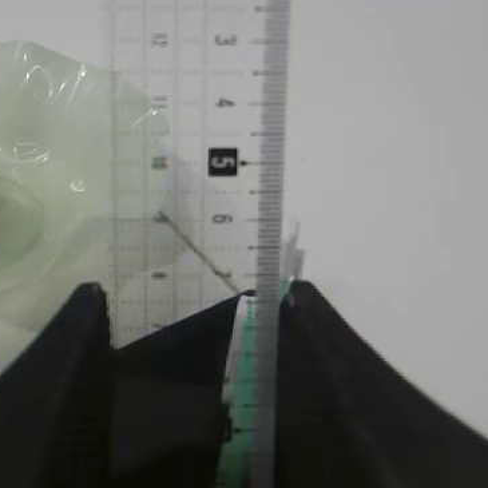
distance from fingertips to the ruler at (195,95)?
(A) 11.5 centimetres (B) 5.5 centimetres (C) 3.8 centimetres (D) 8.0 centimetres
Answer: C
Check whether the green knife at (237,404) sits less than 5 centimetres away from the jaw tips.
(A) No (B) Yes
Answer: B
